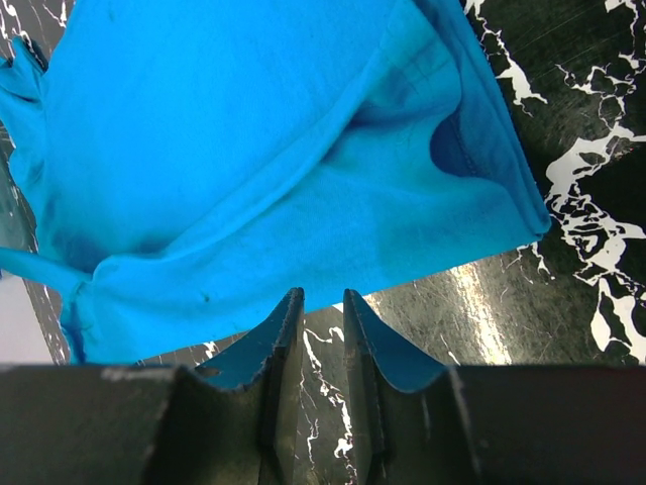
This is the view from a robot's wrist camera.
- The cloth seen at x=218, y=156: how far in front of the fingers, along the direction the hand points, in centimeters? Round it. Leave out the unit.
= 15
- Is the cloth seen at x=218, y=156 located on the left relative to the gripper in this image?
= yep
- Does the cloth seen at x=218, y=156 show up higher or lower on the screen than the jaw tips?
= higher
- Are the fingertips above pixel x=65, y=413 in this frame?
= yep
